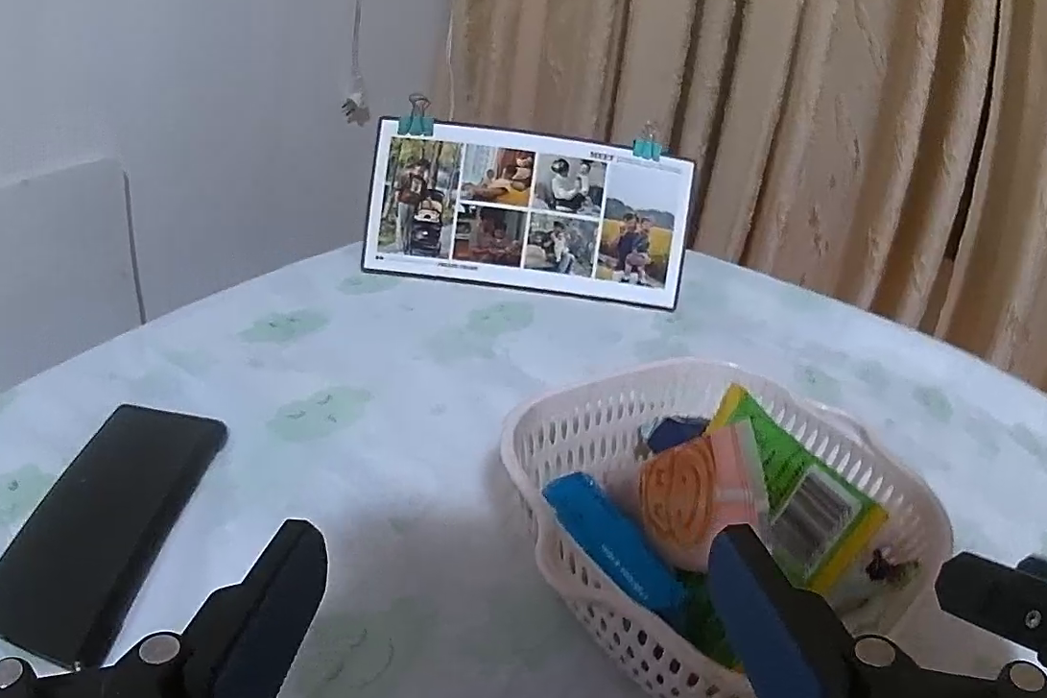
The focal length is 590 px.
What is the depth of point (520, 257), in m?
0.521
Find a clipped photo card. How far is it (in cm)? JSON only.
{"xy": [493, 205], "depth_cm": 51.1}
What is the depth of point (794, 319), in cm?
54.0
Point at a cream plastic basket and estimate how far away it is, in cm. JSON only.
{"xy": [584, 427], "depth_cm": 25.9}
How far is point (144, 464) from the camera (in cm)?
25.4
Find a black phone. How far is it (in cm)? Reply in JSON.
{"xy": [72, 569], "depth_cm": 19.0}
